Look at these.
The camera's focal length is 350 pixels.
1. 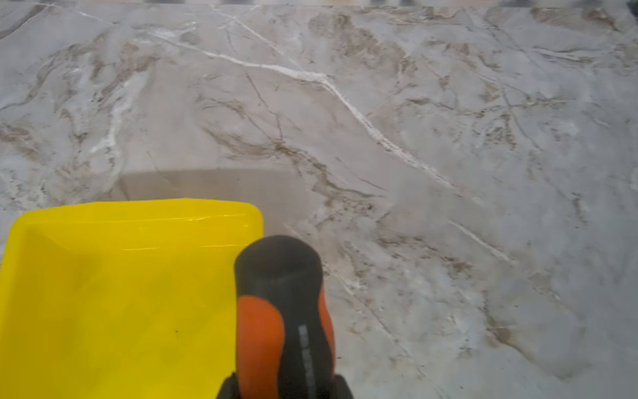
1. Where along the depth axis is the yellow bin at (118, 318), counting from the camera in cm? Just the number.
27.4
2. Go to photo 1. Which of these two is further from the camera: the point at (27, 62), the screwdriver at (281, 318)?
point at (27, 62)
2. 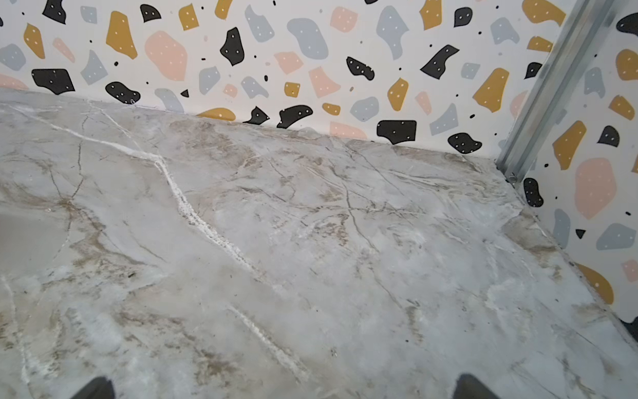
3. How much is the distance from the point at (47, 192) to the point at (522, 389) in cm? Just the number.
39.4
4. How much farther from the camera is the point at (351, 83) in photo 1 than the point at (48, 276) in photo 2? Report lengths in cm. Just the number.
17.6
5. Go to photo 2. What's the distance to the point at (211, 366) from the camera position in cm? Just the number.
20.4
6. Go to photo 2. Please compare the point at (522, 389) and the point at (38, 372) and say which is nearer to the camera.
point at (38, 372)
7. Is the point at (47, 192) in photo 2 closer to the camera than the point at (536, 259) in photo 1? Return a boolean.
true
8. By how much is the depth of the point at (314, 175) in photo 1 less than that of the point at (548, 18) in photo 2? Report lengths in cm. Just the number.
9.3
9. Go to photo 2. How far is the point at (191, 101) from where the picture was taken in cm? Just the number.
48.3
